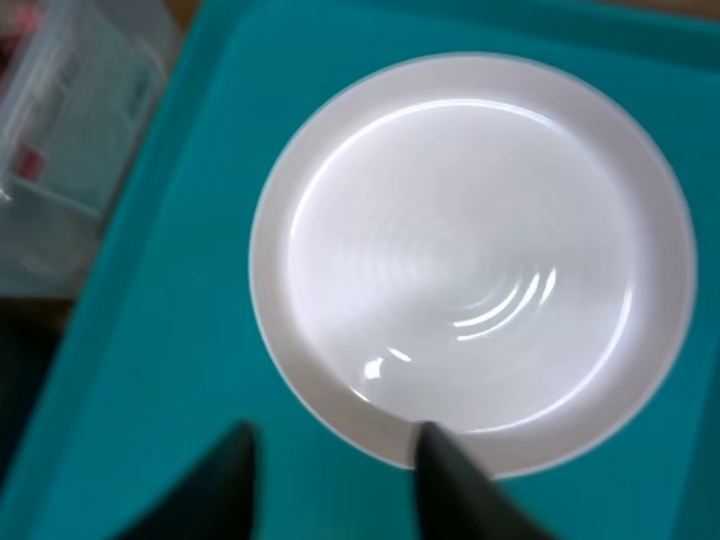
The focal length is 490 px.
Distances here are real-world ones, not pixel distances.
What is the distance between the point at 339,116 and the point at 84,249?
5.78 inches

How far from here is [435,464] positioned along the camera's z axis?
0.07 meters

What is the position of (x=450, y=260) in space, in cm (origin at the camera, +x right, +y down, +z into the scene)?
(4.2, -0.5, 23.2)

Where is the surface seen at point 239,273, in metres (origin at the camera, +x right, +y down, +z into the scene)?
(-0.062, 0.002, 0.249)

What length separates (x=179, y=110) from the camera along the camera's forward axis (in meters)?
0.26

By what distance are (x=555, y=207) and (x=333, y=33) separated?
0.15 m

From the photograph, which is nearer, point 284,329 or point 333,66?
point 284,329

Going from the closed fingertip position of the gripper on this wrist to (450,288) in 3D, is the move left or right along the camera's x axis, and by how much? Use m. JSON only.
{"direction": "right", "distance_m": 0.047}

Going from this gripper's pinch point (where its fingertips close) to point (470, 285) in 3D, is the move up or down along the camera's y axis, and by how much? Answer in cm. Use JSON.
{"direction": "up", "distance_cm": 2.7}

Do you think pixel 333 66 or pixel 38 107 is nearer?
pixel 38 107

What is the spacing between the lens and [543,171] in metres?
0.23

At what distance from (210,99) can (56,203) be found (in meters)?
0.10

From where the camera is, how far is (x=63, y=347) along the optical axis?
0.788 ft

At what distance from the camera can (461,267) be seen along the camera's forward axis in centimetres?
23.0

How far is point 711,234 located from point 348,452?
0.624 ft

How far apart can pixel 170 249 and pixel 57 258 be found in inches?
2.10

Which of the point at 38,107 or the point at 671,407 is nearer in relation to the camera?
the point at 38,107

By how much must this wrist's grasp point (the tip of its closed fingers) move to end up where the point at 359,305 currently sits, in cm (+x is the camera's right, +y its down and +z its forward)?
(0.5, -1.8, 13.7)

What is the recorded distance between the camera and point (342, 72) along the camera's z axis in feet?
0.86

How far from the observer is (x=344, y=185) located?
0.24 meters

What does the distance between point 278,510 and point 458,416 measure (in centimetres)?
9.6

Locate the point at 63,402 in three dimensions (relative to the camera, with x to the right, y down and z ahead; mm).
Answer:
(-153, 69, 242)

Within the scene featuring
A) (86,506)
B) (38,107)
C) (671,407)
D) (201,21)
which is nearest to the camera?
(38,107)

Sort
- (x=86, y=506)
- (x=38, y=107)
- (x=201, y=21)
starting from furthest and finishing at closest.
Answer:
1. (x=201, y=21)
2. (x=86, y=506)
3. (x=38, y=107)

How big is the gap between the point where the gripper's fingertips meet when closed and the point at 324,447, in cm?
14.3

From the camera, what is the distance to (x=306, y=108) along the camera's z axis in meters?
0.26

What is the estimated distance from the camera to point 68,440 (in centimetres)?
24.4
